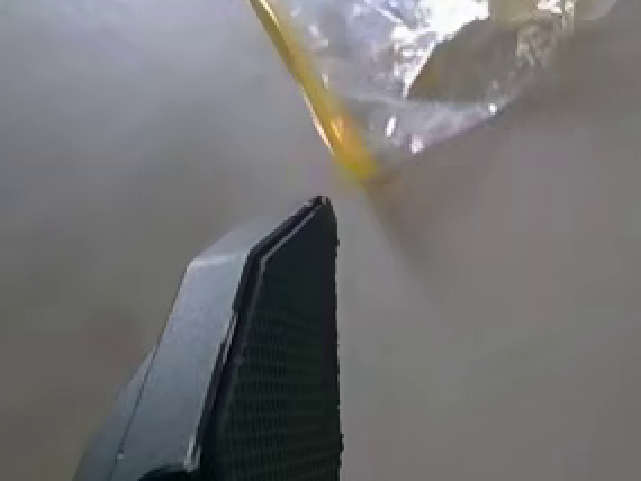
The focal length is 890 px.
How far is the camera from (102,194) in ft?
1.237

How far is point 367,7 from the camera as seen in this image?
339mm

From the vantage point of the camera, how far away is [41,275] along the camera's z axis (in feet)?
1.186

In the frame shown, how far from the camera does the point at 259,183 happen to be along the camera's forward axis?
1.069 ft

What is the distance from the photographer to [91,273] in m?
0.346

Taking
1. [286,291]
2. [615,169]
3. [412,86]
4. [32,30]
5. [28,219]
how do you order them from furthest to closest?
1. [32,30]
2. [28,219]
3. [412,86]
4. [615,169]
5. [286,291]

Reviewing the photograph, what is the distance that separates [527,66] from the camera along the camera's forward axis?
0.945 feet

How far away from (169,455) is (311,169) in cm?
25.0

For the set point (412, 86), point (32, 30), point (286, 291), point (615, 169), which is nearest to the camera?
point (286, 291)

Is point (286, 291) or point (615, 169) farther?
point (615, 169)

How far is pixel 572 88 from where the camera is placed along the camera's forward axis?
0.273 m

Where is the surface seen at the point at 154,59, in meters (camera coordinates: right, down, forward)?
(-0.080, -0.089, 0.437)

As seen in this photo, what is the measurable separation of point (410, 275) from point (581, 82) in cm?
8.3

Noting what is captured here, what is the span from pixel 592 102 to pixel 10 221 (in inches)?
10.13

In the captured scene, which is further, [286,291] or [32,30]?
[32,30]

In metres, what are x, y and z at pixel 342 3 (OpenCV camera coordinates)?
(0.009, -0.095, 0.349)

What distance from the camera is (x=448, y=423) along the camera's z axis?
0.722 feet

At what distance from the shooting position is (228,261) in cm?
8.4

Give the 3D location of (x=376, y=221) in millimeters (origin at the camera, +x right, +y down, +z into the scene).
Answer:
(18, -6, 282)

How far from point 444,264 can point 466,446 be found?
0.059 m

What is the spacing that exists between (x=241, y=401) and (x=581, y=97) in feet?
0.727

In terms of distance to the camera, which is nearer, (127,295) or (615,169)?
(615,169)
